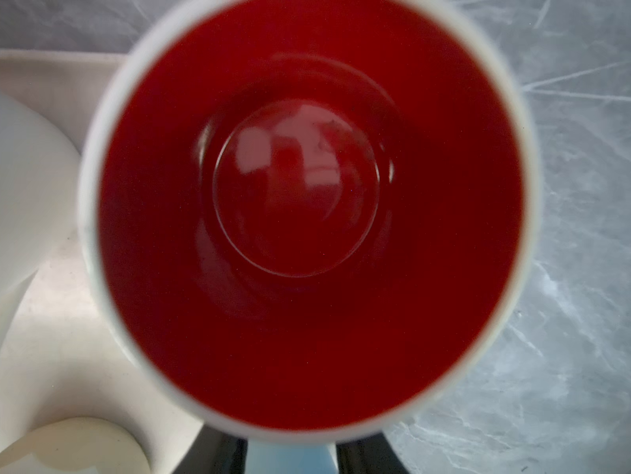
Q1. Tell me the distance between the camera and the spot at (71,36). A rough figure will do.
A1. 0.10 m

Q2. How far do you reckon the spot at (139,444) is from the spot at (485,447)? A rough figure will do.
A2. 0.23 m

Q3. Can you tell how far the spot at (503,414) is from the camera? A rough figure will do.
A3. 0.19 m

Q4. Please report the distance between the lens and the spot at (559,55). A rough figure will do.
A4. 0.13 m

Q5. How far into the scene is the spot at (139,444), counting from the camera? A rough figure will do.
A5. 0.16 m

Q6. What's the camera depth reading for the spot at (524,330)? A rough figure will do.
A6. 0.17 m

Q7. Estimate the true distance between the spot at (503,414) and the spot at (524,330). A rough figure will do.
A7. 0.06 m

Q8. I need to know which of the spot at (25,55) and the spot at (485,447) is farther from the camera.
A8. the spot at (485,447)

